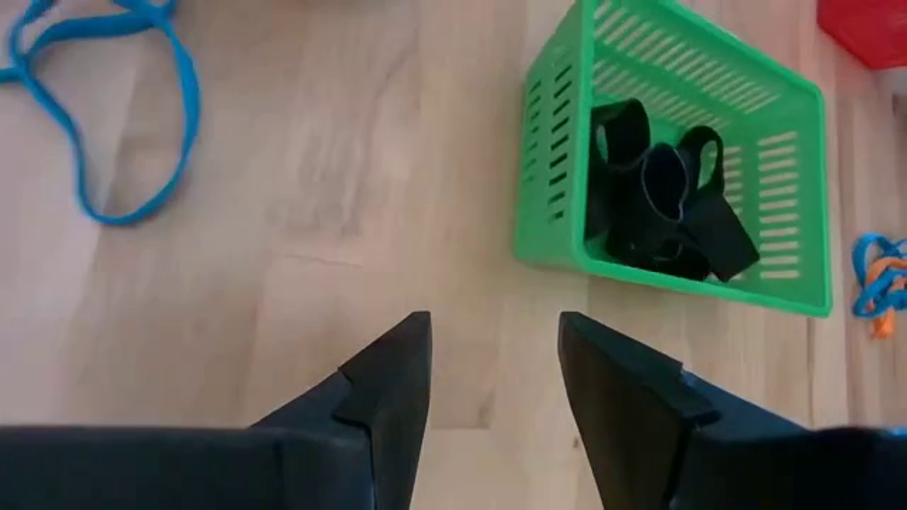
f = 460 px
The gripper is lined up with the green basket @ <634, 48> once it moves 6.6cm right and 7.4cm up.
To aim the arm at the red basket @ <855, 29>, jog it 28.6cm right and 10.1cm up.
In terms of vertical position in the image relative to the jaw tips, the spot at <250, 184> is further up.
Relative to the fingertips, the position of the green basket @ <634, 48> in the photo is higher.
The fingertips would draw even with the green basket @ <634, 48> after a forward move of 12.1cm.
